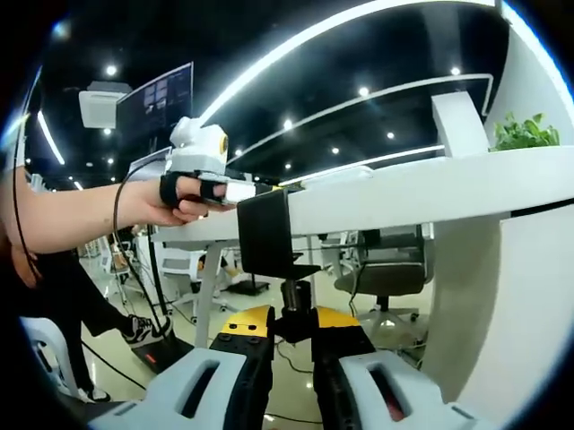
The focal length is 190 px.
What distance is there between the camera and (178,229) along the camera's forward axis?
24.9cm

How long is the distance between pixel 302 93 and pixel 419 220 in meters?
3.36

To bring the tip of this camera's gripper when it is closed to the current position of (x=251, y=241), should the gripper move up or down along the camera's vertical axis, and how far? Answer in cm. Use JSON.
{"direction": "up", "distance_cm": 3.8}

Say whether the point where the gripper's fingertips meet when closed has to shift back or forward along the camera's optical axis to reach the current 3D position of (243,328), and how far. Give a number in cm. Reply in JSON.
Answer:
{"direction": "back", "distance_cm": 5.4}

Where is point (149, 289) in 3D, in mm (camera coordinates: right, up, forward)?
(-1553, -786, 1440)

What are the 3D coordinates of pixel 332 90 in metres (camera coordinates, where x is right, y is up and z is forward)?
(0.608, 2.097, 2.639)

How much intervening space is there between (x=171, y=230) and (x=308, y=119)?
3501 mm

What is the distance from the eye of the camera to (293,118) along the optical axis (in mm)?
3415

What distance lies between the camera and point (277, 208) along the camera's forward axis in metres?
0.11

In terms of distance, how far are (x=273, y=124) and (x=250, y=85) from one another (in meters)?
1.16

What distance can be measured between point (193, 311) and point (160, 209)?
1.66 m

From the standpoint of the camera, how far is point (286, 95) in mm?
2754

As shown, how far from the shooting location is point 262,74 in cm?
224.6

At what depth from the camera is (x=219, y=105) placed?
223.5 centimetres

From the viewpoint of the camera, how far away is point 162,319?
0.58 m

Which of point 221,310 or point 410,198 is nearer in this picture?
point 410,198

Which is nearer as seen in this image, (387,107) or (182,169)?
(182,169)

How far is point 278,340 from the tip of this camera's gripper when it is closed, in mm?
1130

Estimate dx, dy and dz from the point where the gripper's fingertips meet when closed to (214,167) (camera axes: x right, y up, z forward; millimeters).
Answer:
(-109, 114, 81)

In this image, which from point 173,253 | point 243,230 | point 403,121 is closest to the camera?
point 243,230

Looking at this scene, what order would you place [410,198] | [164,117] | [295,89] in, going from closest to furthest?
[410,198] < [164,117] < [295,89]

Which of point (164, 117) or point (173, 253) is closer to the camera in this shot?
point (164, 117)

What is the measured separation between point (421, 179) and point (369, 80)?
3293 millimetres

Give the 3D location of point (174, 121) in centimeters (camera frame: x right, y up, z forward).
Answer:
(-59.5, 46.2, 70.0)

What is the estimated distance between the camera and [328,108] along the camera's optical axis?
2893mm

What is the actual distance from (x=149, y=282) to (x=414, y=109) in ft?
16.75

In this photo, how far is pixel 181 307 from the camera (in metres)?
1.44
